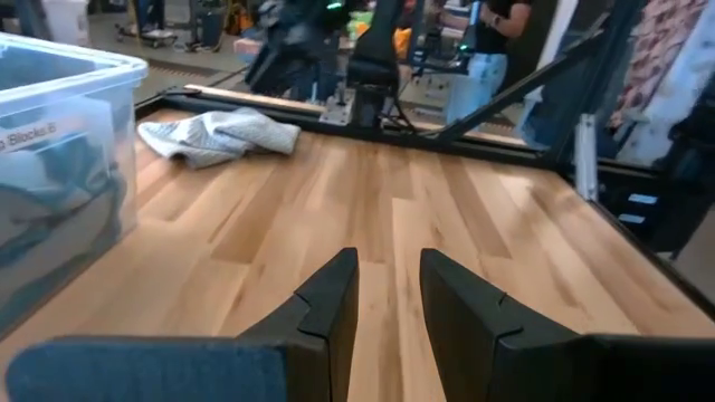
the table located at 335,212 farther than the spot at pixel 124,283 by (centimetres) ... 14
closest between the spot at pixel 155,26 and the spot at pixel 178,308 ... spot at pixel 178,308
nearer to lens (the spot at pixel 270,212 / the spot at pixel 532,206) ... spot at pixel 270,212
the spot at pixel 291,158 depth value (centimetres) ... 54
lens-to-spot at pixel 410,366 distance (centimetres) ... 26
